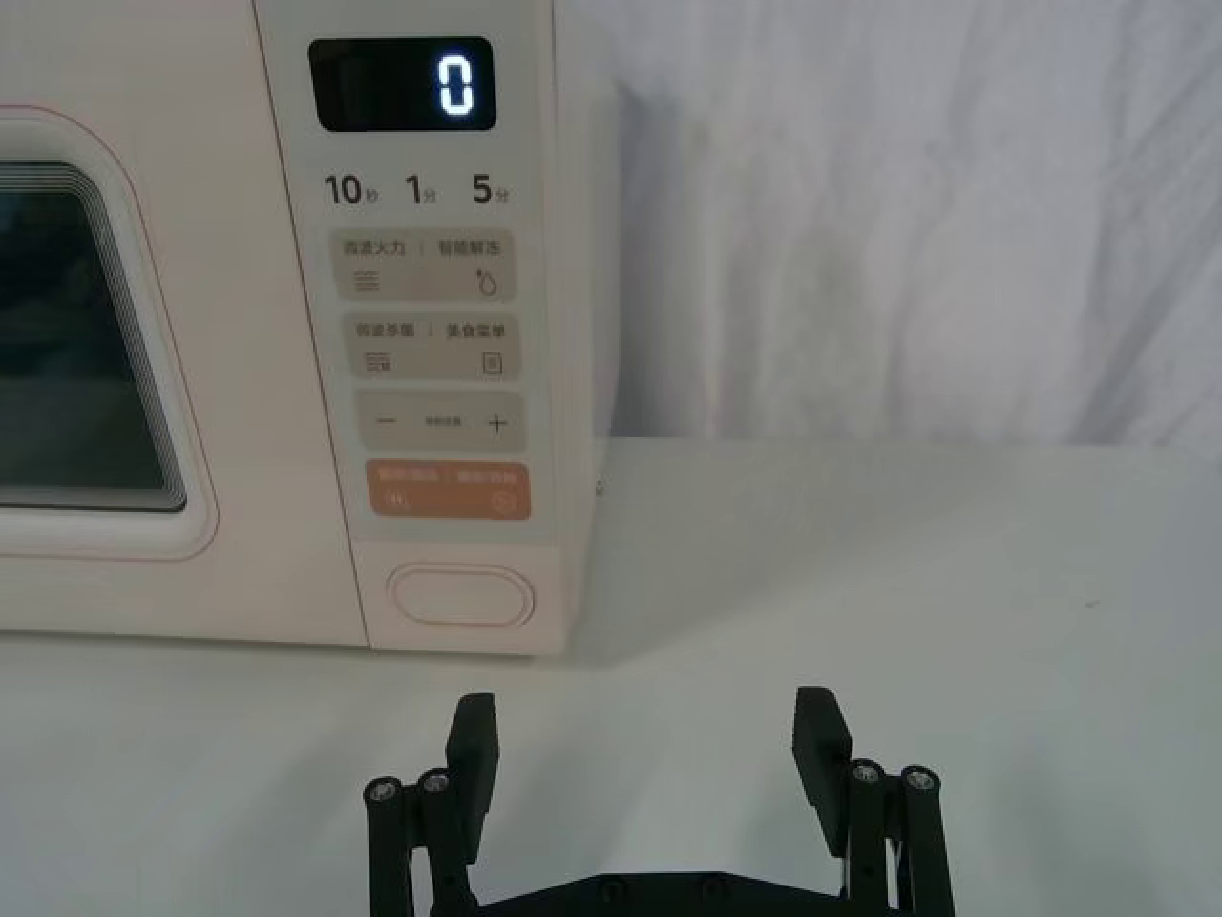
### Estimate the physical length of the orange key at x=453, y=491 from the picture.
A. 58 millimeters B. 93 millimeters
A.

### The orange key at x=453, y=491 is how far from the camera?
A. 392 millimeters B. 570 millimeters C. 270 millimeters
C.

